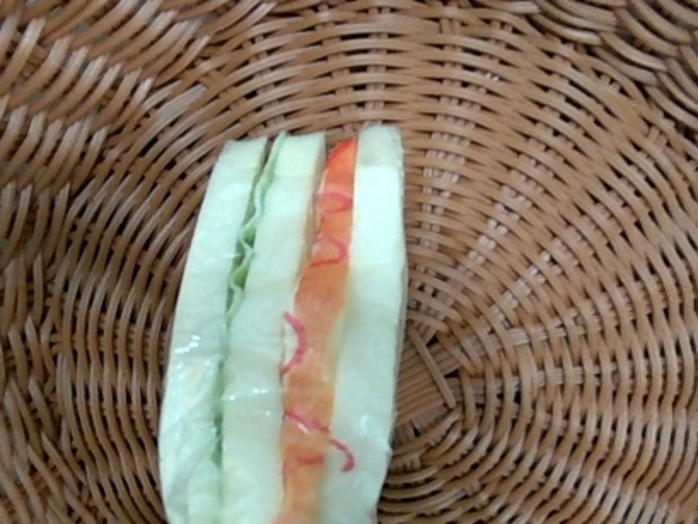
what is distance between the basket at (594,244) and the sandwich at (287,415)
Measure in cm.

11.0 centimeters

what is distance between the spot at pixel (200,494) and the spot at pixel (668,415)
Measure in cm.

14.6 centimeters

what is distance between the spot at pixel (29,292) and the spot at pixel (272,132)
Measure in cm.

9.1 centimeters

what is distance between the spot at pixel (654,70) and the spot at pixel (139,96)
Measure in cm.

14.1 centimeters

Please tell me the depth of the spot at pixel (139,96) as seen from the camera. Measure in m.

0.190 meters

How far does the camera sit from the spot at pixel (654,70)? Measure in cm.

18.3 centimeters

